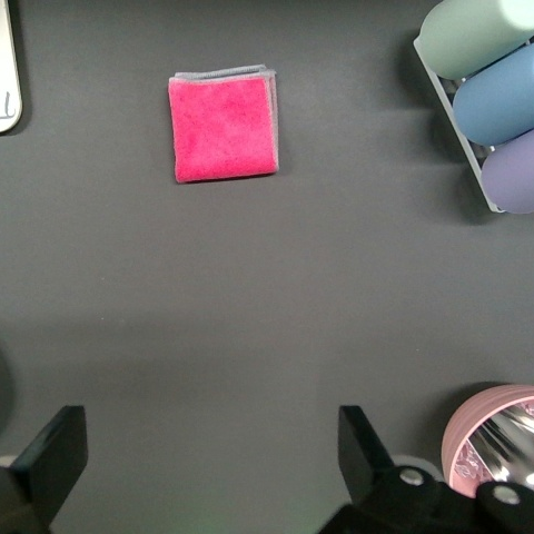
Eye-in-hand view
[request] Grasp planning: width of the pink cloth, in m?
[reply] Approx. 0.119m
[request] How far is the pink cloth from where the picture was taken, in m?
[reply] Approx. 0.495m
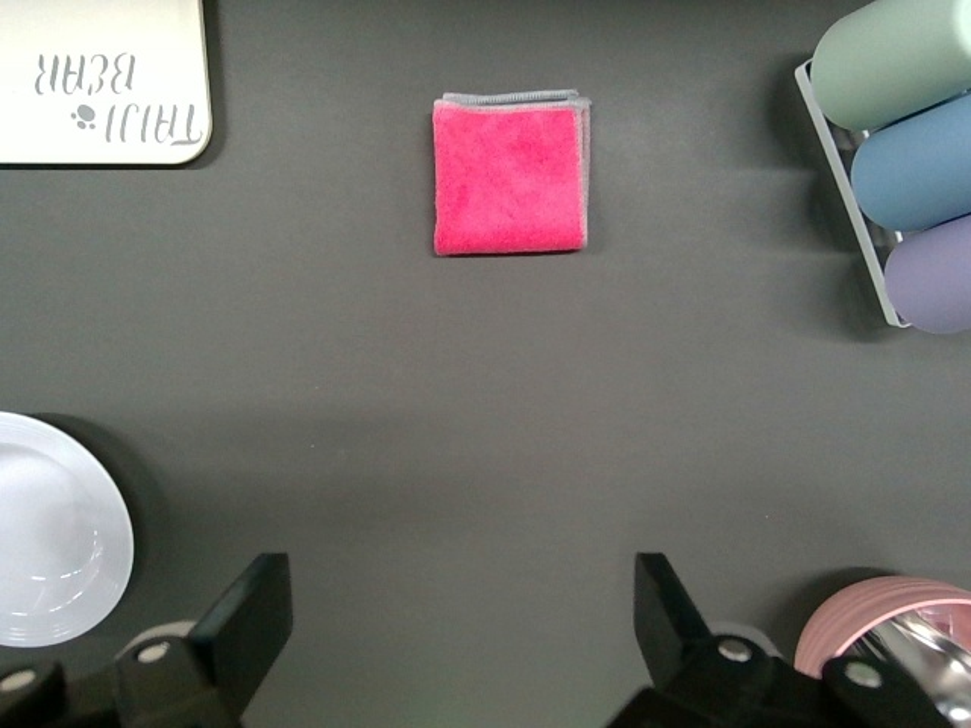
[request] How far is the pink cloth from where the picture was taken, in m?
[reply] Approx. 0.457m
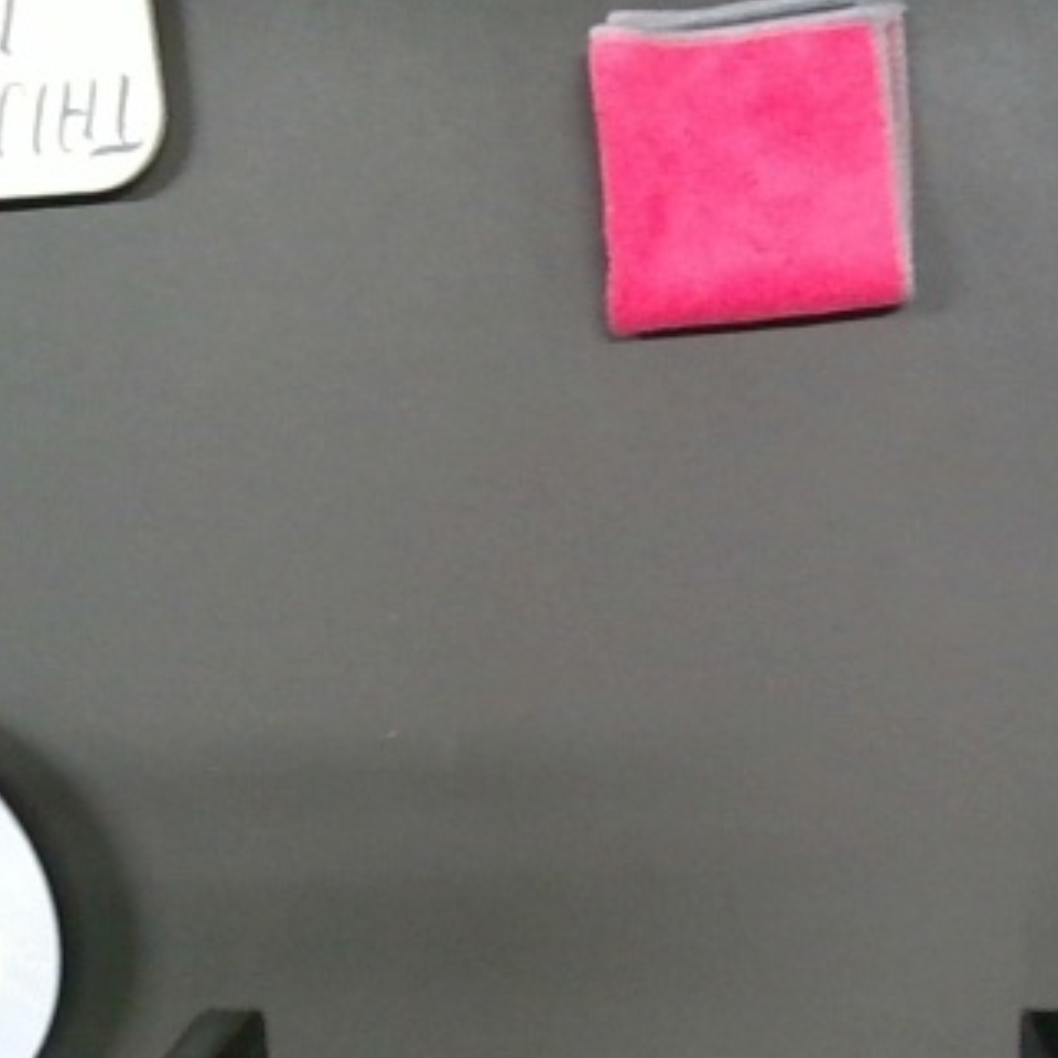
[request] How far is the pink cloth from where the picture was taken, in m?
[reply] Approx. 0.496m
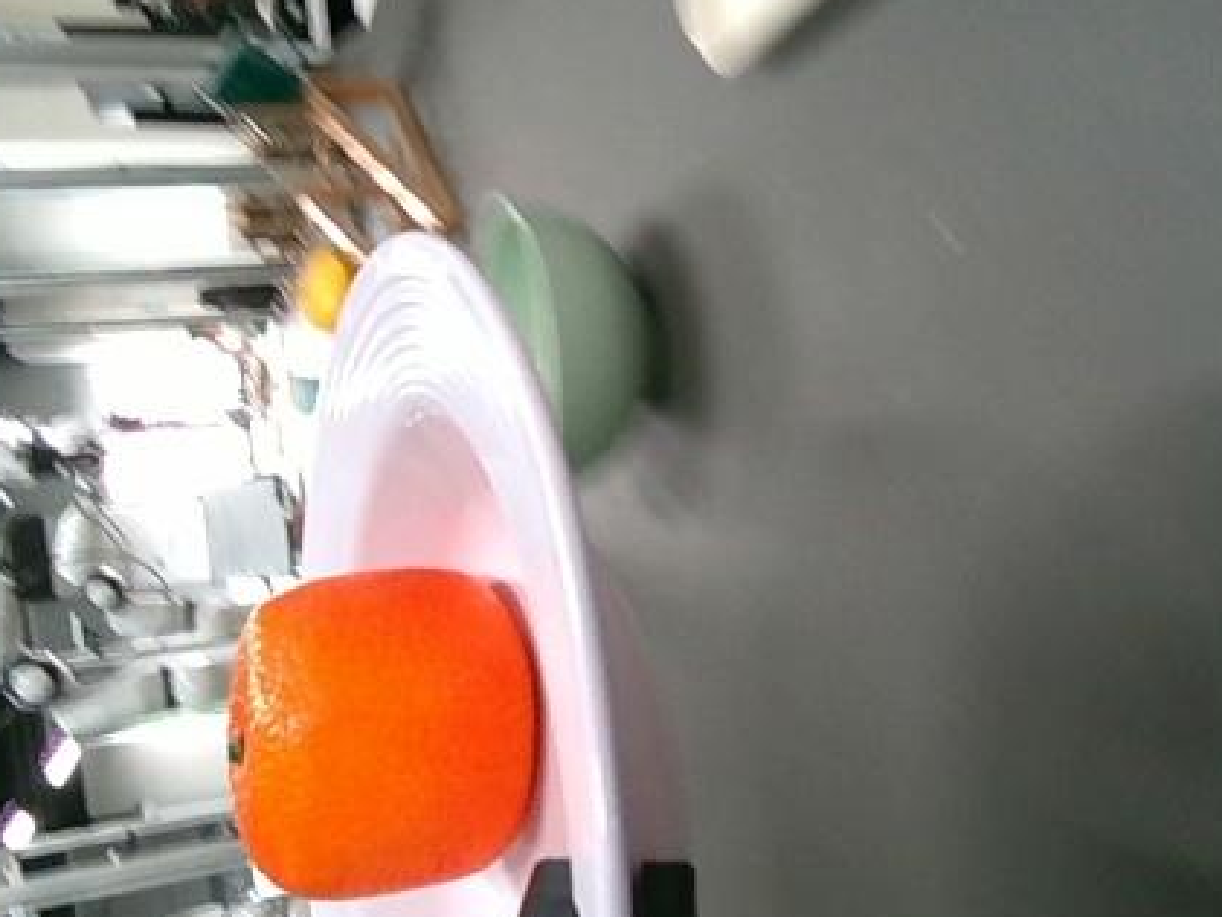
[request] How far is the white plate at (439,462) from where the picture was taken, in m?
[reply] Approx. 0.237m
